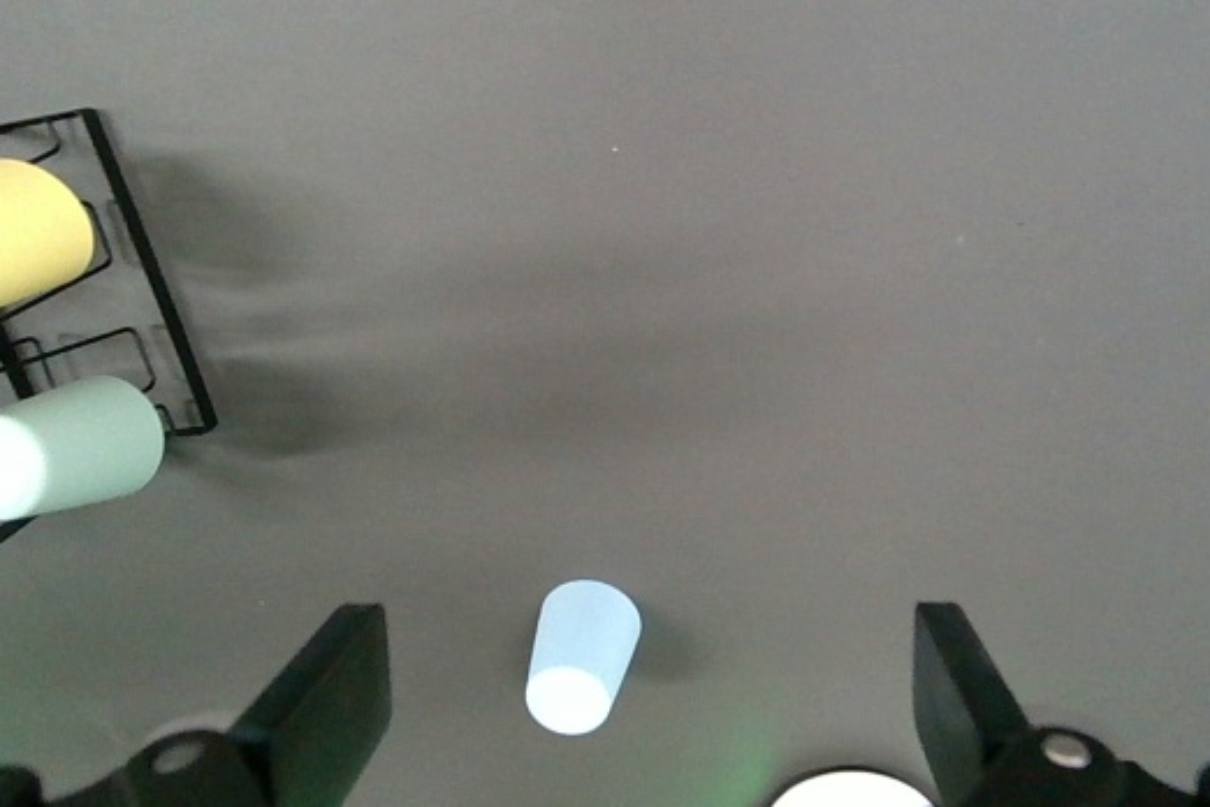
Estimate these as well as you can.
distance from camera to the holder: 60.1 cm.
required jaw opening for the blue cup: 6.6 cm.
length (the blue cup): 10.6 cm.
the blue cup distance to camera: 59.1 cm.
